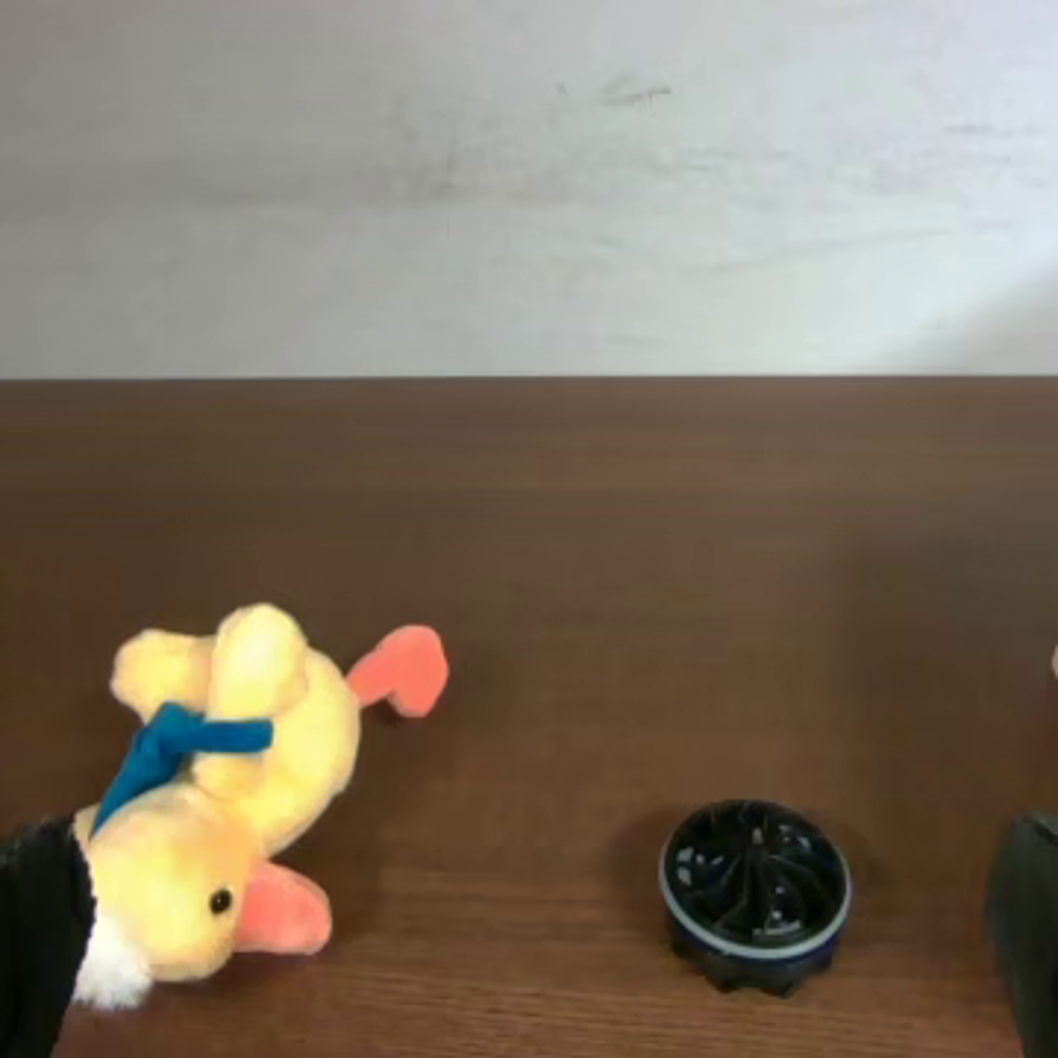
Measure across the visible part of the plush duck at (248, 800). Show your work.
Physical size ≈ 9.6 cm
Edge pixels: (207, 973), (292, 621)
Size in pixels = √((292 - 207)² + (973 - 621)²) = 362 px
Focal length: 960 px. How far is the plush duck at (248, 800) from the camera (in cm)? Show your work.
Distance from the camera = focal length × physical size / size in pixels = 960 × 9.6 / 362 = 25.5 cm
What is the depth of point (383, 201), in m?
0.582
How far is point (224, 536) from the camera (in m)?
0.481
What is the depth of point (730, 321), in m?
0.597
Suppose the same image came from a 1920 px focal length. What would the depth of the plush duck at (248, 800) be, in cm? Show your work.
Distance from the camera = focal length × physical size / size in pixels = 1920 × 9.6 / 362 = 50.9 cm
